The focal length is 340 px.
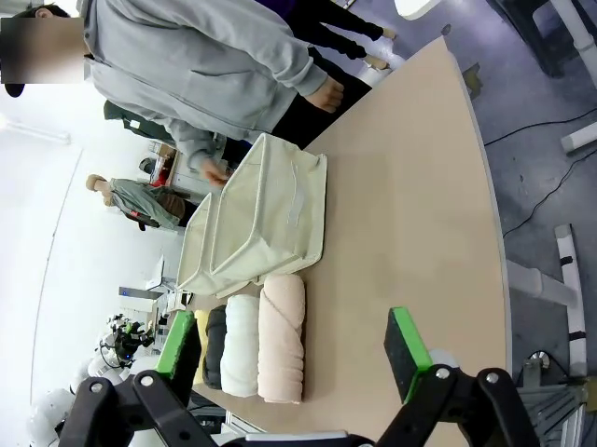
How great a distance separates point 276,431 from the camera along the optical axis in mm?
554

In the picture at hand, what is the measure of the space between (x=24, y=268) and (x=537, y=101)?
5.804 metres

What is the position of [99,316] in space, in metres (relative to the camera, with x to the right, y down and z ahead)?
(-2.920, 1.252, 4.229)

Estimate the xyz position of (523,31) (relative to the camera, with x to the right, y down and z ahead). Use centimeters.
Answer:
(75.5, -67.2, 81.0)

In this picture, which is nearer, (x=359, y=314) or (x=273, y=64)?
(x=359, y=314)

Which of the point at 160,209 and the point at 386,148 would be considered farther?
the point at 160,209

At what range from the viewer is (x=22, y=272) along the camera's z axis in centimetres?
373.7

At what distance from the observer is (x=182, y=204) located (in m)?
2.762

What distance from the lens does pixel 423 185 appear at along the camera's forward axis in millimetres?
408

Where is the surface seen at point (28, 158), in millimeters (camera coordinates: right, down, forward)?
(-4730, -1255, 4444)

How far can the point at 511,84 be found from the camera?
1167 mm

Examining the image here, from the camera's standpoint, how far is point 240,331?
65.6 cm

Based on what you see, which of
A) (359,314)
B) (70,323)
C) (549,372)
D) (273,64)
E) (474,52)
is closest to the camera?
(359,314)

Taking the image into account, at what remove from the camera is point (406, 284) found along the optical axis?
1.294ft

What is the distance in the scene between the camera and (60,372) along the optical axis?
11.501 feet

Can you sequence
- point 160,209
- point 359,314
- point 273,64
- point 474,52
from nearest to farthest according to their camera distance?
point 359,314
point 273,64
point 474,52
point 160,209

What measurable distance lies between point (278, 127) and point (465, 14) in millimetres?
1500

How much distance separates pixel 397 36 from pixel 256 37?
1.864 meters

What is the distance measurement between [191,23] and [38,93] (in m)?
5.699

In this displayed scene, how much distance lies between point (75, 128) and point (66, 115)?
1.044ft

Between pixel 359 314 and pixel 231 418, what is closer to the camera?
pixel 359 314

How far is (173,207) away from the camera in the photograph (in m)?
2.705

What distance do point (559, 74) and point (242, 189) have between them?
4.243ft
